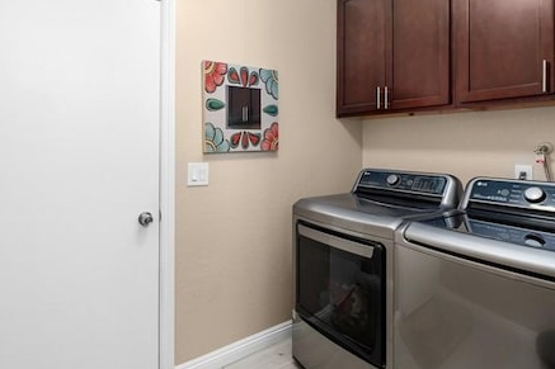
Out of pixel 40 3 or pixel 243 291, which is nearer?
pixel 40 3

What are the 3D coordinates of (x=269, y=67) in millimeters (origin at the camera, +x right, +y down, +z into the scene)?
(-52, -759, 2161)

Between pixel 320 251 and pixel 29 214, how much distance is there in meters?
1.38

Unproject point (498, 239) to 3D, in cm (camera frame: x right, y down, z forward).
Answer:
(77, 19, 124)

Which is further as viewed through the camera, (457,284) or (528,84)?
(528,84)

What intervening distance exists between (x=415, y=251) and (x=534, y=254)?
15.4 inches

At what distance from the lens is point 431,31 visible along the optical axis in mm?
1865

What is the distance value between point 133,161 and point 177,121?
32cm

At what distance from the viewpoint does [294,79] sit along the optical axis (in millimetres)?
2286

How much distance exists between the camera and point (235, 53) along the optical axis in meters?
2.01

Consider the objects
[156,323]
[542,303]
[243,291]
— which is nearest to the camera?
[542,303]

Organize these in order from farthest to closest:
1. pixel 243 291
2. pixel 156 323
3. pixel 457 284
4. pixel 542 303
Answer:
1. pixel 243 291
2. pixel 156 323
3. pixel 457 284
4. pixel 542 303

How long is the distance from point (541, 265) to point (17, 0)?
7.05 ft

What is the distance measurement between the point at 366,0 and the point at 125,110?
1710mm

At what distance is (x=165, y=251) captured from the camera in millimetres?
1845

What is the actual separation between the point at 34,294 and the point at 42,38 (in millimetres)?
1116

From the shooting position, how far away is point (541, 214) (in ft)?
4.95

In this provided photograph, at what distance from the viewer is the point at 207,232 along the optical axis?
2.00m

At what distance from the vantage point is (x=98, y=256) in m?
1.66

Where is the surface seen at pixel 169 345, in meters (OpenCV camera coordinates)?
(-0.58, 0.86, 1.91)

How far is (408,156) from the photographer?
2408mm

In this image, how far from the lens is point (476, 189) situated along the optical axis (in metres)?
1.75
